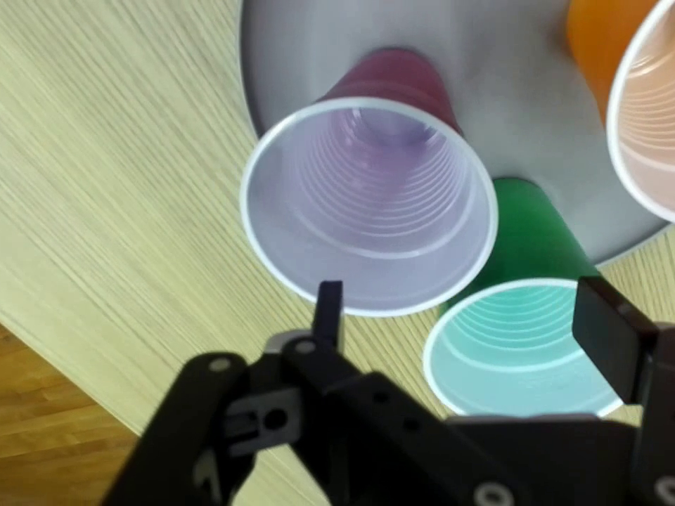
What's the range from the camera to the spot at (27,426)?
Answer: Depth: 1906 mm.
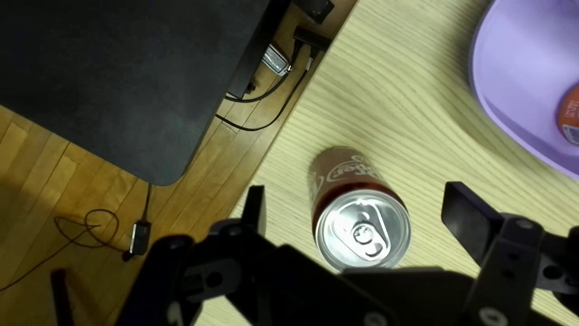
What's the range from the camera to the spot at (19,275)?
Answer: Depth: 1166 mm.
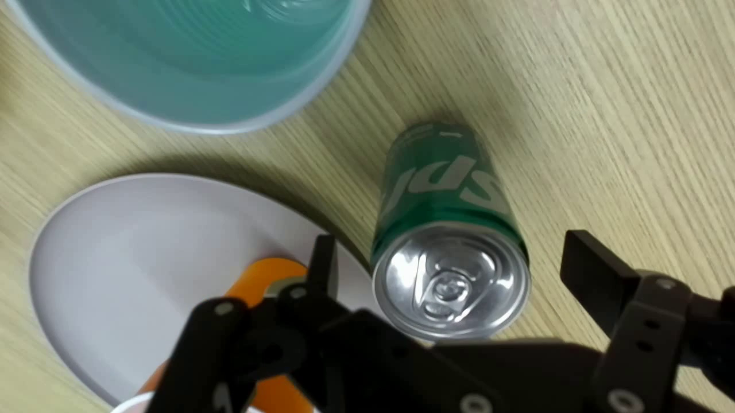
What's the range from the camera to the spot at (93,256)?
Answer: Depth: 289 mm.
